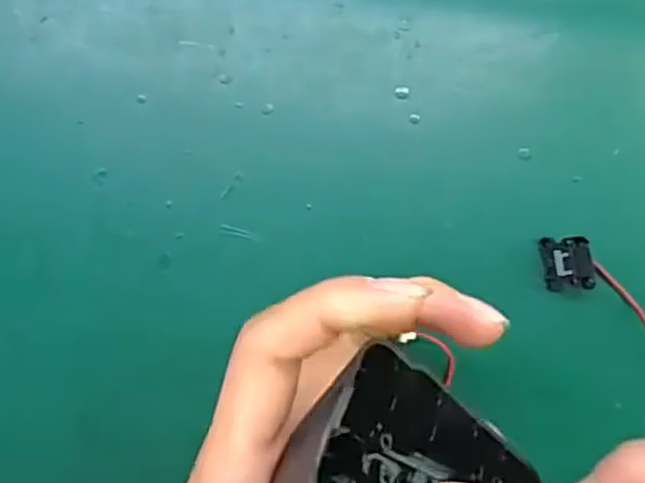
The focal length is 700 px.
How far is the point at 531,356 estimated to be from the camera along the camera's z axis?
0.943 ft

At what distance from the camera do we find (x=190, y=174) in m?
0.296

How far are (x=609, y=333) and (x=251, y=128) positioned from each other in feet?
0.558

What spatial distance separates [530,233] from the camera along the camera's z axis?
0.939 feet

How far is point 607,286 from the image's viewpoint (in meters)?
0.282

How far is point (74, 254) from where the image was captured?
0.299 meters

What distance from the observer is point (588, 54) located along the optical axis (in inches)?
11.22

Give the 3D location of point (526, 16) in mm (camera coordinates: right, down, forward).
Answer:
(89, -98, 286)

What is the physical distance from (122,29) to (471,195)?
16.4cm

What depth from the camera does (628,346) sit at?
284 millimetres

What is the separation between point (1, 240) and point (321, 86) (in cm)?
14.6

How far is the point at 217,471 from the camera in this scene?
0.627ft

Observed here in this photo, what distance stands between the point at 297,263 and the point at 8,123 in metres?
0.134

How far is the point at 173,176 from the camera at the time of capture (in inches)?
11.67

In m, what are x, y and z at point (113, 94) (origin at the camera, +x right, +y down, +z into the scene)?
(-0.087, -0.063, 0.297)

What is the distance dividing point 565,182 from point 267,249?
128mm

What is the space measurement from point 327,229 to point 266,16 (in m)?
0.095

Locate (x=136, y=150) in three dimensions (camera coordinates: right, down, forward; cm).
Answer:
(-7.6, -4.0, 29.6)
